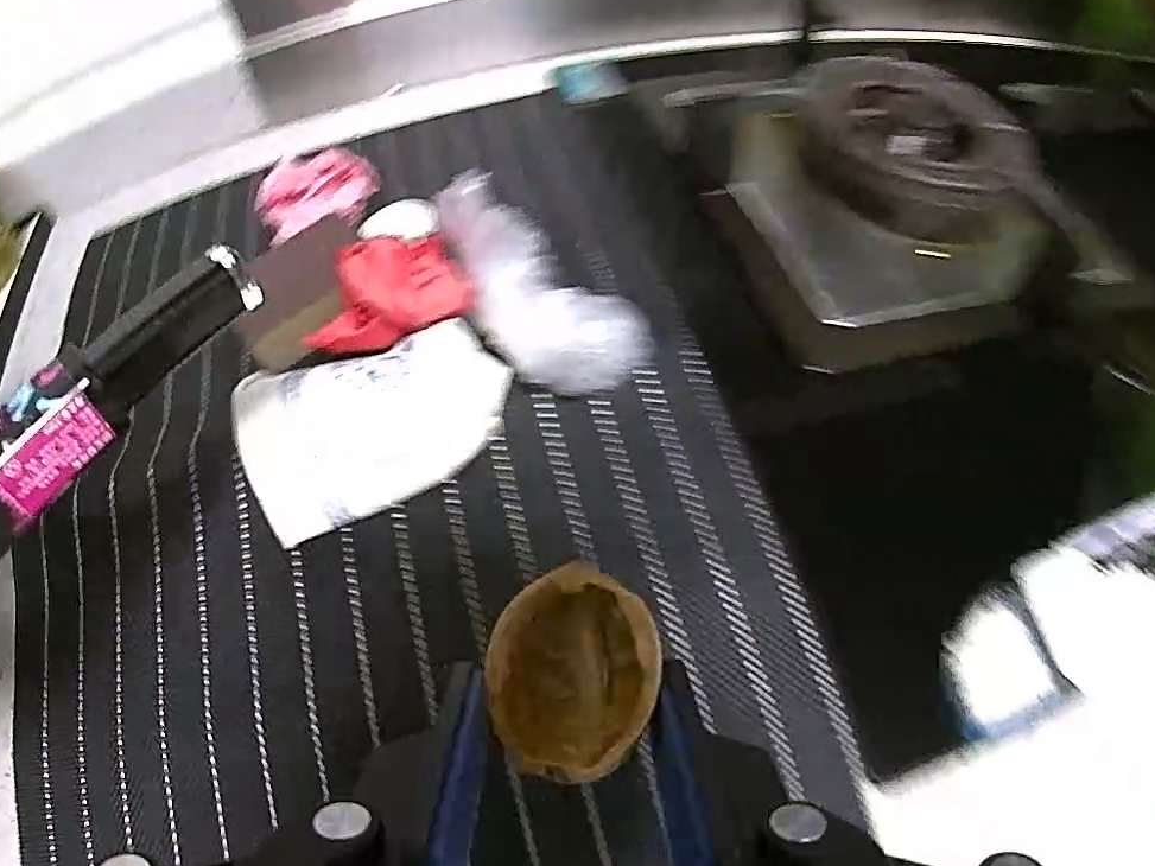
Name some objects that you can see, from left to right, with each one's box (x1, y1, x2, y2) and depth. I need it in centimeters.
1. white plastic packet: [233, 319, 512, 548]; 23.7 cm
2. red crumpled wrapper: [254, 147, 380, 244]; 31.2 cm
3. red crumpled wrapper: [306, 236, 474, 356]; 25.2 cm
4. clear plastic bag: [437, 171, 652, 395]; 24.0 cm

